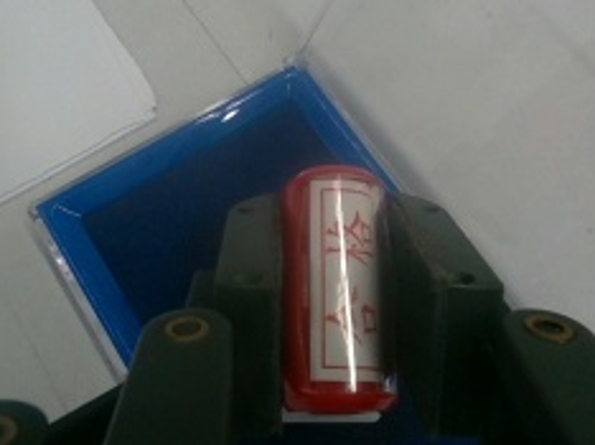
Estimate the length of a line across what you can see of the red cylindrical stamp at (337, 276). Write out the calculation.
Actual size ≈ 3.8 cm
Edge pixels: (334, 166), (341, 412)
Size in pixels = sqrt((341 - 334)^2 + (412 - 166)^2) = 246 px
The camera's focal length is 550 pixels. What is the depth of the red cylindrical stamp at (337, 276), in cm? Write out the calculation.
Depth = focal length * actual size / size in pixels = 550 * 3.8 / 246 = 8.5 cm
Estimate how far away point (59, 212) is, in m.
0.139
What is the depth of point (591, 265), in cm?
16.3
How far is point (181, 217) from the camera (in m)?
0.143
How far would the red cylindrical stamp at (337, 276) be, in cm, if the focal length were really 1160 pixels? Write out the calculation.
Depth = focal length * actual size / size in pixels = 1160 * 3.8 / 246 = 17.9 cm
